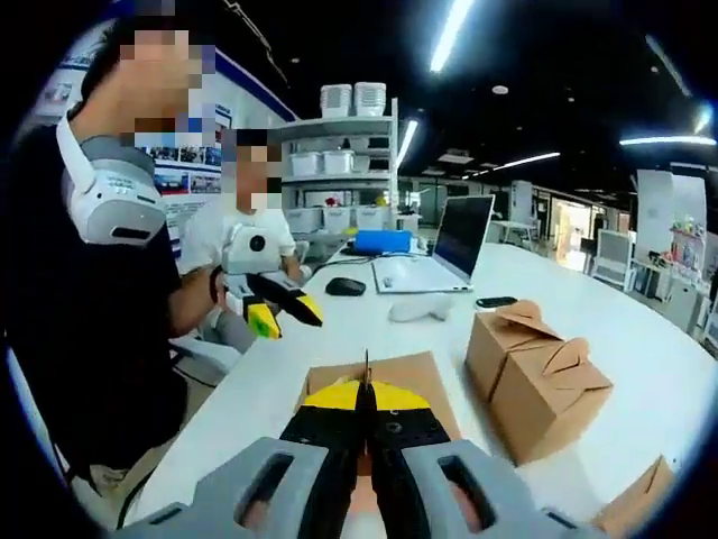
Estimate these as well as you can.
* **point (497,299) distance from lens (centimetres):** 51
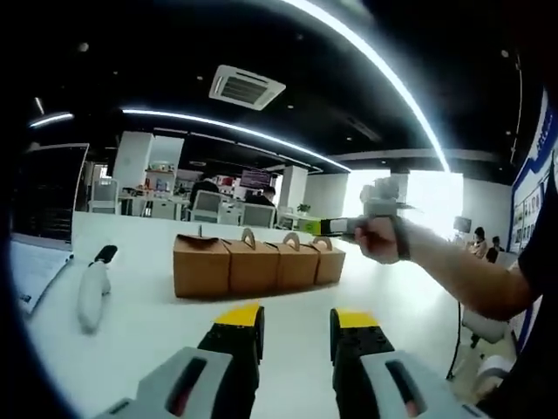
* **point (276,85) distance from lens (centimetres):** 186
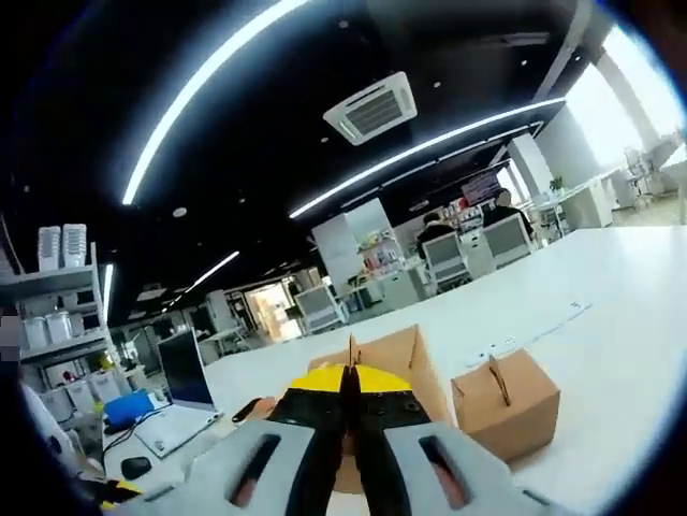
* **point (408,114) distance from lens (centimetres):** 223
